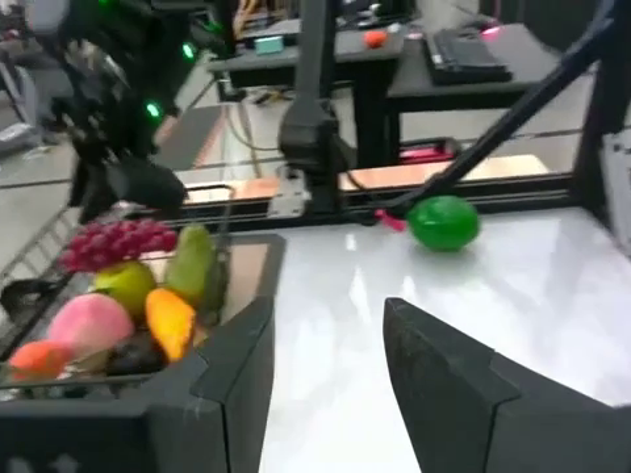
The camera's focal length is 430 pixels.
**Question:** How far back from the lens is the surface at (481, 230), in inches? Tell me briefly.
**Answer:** Somewhere near 22.6 in.

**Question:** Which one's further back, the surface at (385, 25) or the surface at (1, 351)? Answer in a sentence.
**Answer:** The surface at (385, 25) is deeper.

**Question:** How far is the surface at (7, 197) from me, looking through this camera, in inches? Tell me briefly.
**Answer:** Estimated at 109.6 in.

